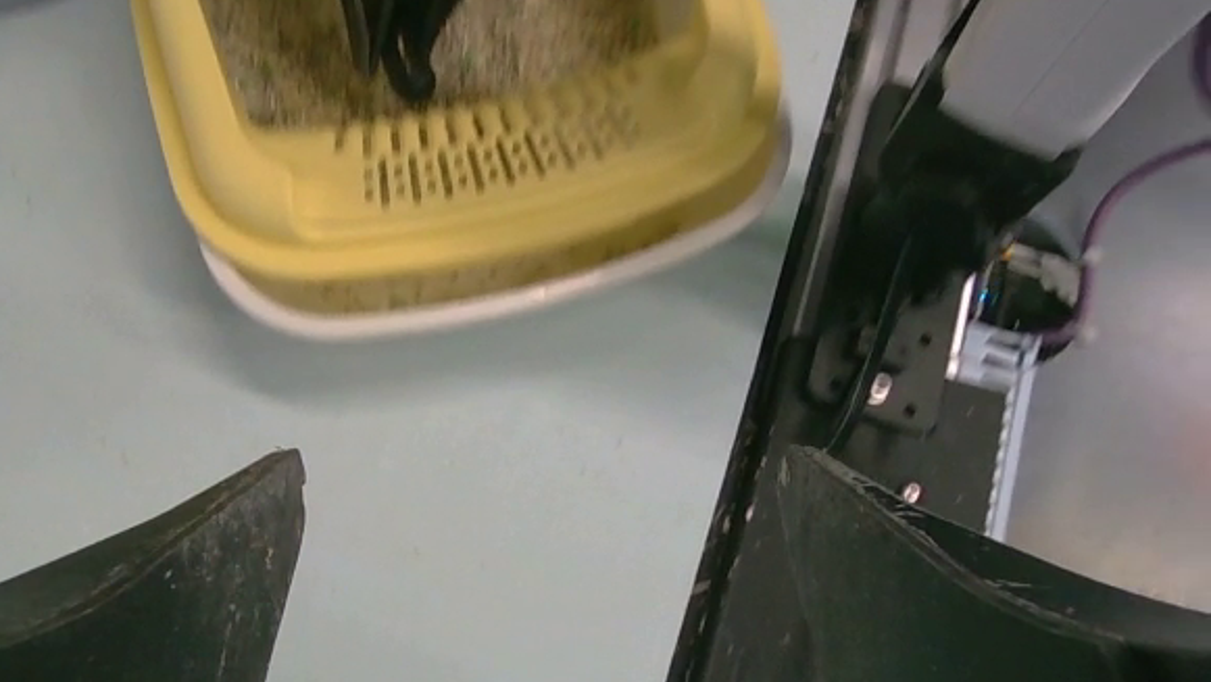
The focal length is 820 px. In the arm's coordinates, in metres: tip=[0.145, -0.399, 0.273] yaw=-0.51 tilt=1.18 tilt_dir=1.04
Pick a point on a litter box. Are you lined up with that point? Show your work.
Litter box: pixel (457, 211)
Where the gripper would land if lowered straight down: (521, 549)
Offset right in the image ≈ -0.028 m
Offset up in the image ≈ 0.128 m
Image right, in the arm's axes = (cos(yaw), sin(yaw)) = (cos(-0.51), sin(-0.51)) = (0.873, -0.488)
Image up, in the arm's axes = (-sin(yaw), cos(yaw)) = (0.488, 0.873)
Move = offset right × image right + offset up × image up = -0.028 × (0.873, -0.488) + 0.128 × (0.488, 0.873) = (0.038, 0.125) m
New position = tip + move = (0.145, -0.399) + (0.038, 0.125) = (0.183, -0.274) m
Distance to move = √(0.038² + 0.125²) = 0.131 m
Lined up (within 0.02 m)? 0.131 ≥ 0.02, so no
